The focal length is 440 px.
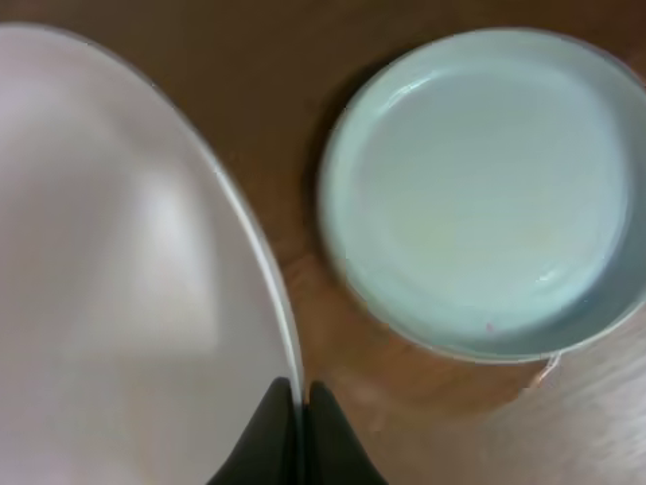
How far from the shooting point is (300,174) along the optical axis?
28.7 cm

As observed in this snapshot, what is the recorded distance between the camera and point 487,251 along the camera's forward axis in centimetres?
26.5

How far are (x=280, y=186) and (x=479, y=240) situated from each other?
128 mm

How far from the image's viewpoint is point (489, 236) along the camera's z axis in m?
0.266

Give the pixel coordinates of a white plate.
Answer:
(74,270)

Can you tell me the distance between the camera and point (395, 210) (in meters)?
0.273

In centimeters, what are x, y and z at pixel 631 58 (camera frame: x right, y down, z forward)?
(18.5, -11.1, 27.1)

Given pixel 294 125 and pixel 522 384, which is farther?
pixel 294 125

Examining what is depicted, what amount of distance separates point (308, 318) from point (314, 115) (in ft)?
0.438

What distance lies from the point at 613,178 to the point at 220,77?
0.257 m

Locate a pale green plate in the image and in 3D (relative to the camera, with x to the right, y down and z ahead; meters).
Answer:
[505, 189], at (0.109, -0.032, 0.268)

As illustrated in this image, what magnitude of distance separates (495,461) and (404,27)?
0.274m

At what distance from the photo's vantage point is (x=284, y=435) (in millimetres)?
68

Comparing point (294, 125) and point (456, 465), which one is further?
point (294, 125)

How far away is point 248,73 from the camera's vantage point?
0.986 feet

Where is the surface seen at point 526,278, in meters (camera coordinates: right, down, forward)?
(0.119, 0.021, 0.261)

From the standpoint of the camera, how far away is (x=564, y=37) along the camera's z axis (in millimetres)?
276

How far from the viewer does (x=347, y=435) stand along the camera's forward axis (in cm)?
6.7
